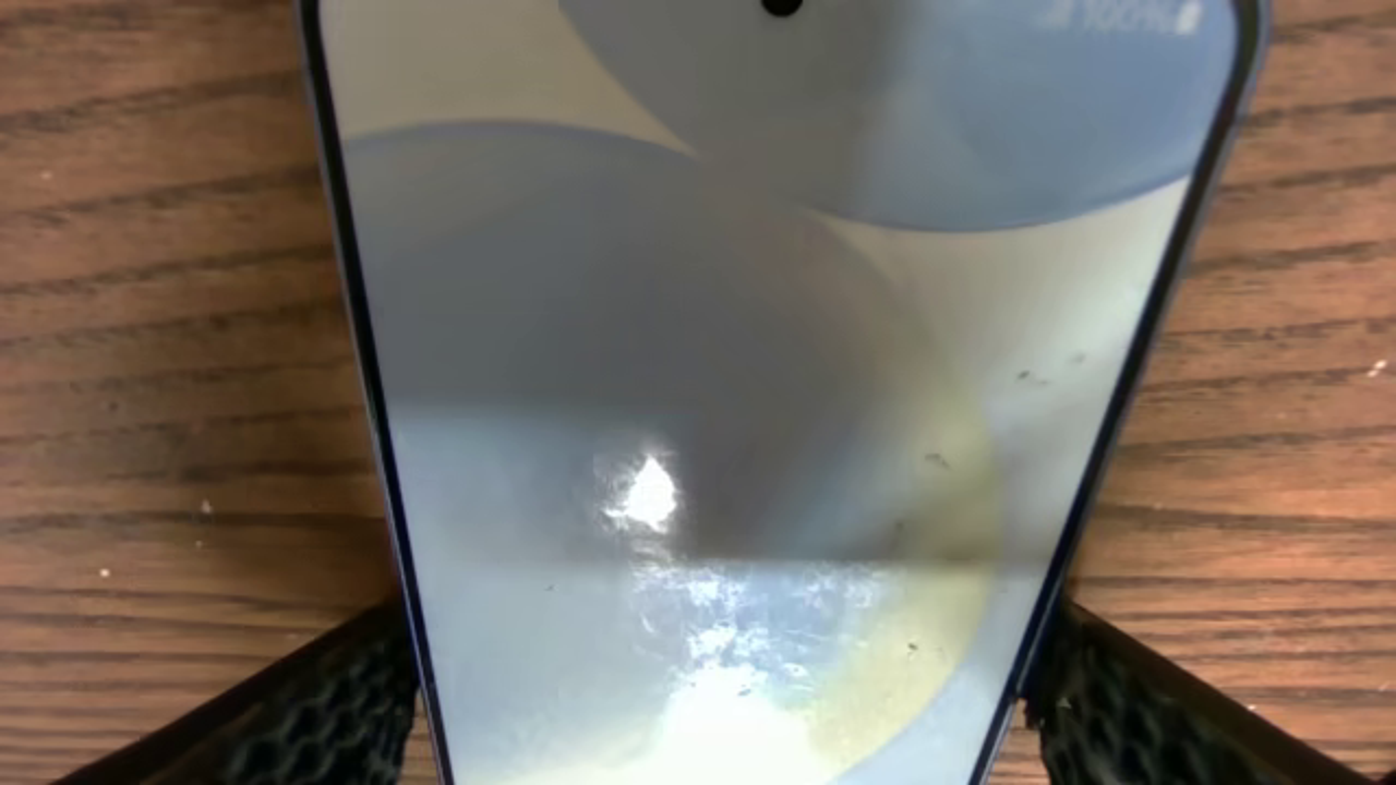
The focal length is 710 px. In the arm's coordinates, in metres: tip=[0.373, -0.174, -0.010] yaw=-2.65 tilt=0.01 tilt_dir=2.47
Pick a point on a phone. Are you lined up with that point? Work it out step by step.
Phone: pixel (768, 238)
Spot straight below the gripper: (693, 645)
Error right in the image: about 0.007 m
Error up in the image: about 0.056 m
Image right, in the arm's axes = (cos(yaw), sin(yaw)) = (cos(-2.65), sin(-2.65)) = (-0.882, -0.472)
Image up, in the arm's axes = (-sin(yaw), cos(yaw)) = (0.472, -0.882)
Move = error right * image right + error up * image up = 0.007 * (-0.882, -0.472) + 0.056 * (0.472, -0.882) = (0.020, -0.053) m
Goal = tip + move = (0.373, -0.174) + (0.020, -0.053) = (0.393, -0.227) m
Length of the move = sqrt(0.020^2 + (-0.053)^2) = 0.057 m
Lined up (within 0.02 m)? 0.057 >= 0.02, so no
